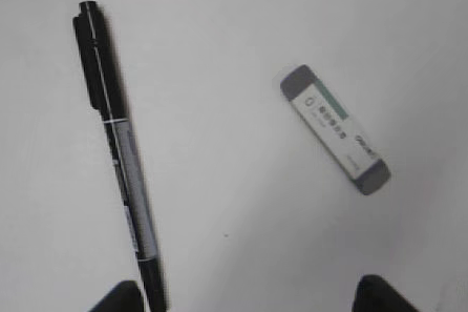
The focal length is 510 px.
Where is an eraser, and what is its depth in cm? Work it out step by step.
Position in the image: (328, 120)
Endpoints: (291, 72), (381, 185)
Size in the image = sqrt((381 - 291)**2 + (185 - 72)**2) = 144 px
Real size ~ 6.5 cm
Depth = focal length * real size / size in the image = 510 * 6.5 / 144 = 23.0 cm
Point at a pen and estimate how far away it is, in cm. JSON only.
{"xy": [106, 99], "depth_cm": 21.8}
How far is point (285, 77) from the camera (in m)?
0.220
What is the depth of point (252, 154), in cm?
23.3
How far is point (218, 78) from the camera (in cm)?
22.7
